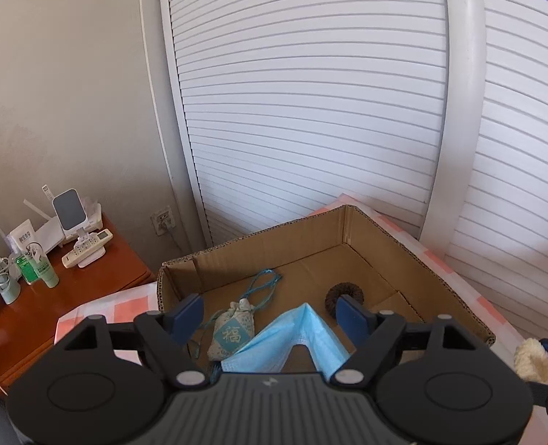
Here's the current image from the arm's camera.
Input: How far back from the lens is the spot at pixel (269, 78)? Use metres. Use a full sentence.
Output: The depth of the spot at pixel (269, 78) is 0.498m.
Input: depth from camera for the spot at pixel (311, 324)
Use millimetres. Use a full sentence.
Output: The range from the camera to the spot at pixel (311, 324) is 222mm.
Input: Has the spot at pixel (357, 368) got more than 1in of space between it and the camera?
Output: yes
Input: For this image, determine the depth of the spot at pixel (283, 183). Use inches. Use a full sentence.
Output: The distance between the lens and the spot at pixel (283, 183) is 24.5in.
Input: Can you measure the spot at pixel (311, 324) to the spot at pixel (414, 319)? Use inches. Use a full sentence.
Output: The distance of the spot at pixel (311, 324) from the spot at pixel (414, 319) is about 4.9in.
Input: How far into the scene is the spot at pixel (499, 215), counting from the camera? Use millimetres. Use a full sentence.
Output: The distance from the camera to the spot at pixel (499, 215) is 281mm.
